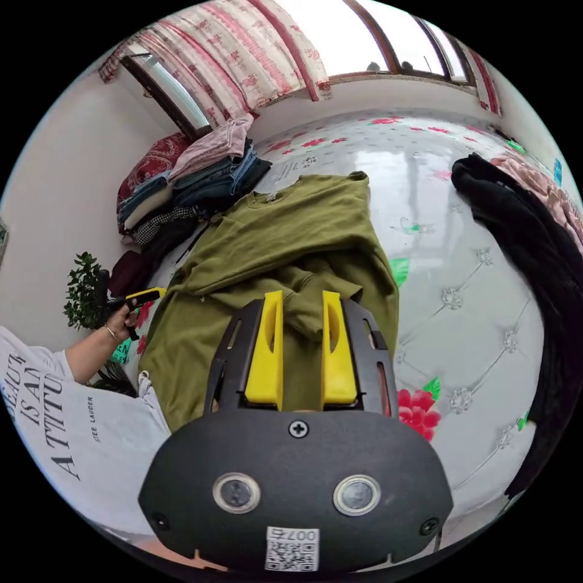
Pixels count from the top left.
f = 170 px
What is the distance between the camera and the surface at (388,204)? Roughly 41.1 cm from the viewpoint.
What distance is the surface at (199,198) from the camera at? That's 79.8 cm.
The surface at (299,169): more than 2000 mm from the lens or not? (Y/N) N
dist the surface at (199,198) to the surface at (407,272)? The distance is about 104.5 cm.
